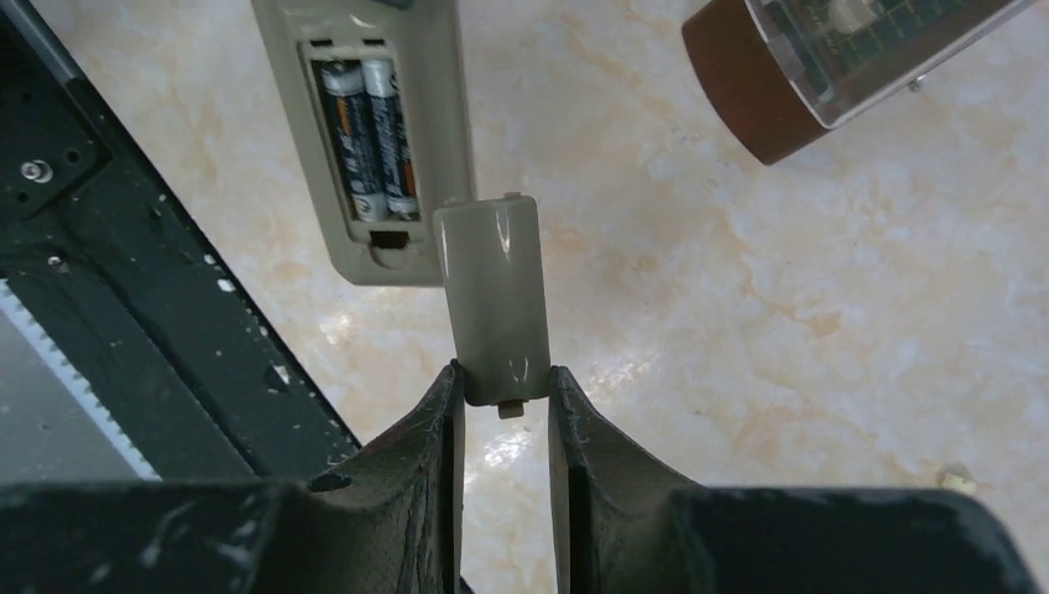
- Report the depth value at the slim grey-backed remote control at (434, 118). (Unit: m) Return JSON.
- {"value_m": 0.135}
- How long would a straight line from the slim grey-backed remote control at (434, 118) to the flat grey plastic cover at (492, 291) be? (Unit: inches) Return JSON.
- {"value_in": 1.8}
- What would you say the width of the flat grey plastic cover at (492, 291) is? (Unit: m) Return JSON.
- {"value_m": 0.024}
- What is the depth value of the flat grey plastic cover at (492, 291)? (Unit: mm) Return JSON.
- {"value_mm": 133}
